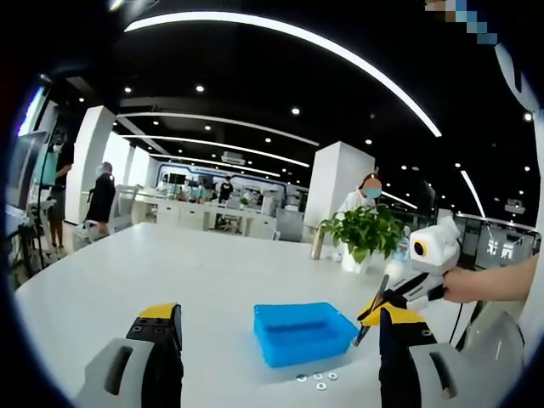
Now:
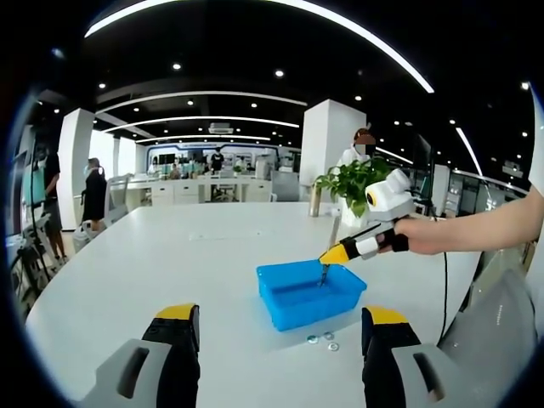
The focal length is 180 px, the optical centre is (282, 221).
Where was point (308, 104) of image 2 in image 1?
[319, 144]
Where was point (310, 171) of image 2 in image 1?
[315, 212]
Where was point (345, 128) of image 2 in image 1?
[353, 172]
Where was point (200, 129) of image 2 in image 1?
[213, 156]
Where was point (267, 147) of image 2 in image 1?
[275, 183]
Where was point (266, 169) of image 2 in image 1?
[272, 206]
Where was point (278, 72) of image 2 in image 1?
[294, 110]
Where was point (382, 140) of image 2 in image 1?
[388, 185]
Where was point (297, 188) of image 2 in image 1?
[300, 228]
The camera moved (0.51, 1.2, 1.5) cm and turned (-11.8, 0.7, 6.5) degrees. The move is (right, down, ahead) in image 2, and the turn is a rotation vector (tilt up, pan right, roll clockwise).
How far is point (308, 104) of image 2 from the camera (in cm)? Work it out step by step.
Match in image 1: (319, 144)
Lens distortion: too large to triangulate
Depth by eye ≈ 312.8 cm
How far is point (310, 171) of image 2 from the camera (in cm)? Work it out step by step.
Match in image 1: (315, 212)
Lens distortion: small
Corrected for the turn = (315, 212) rotated by (11.8, -0.7, -6.5) degrees = (310, 170)
Disparity in y = 170 − 171 = -1 px, too small to triangulate
Depth by eye ≈ 332.6 cm
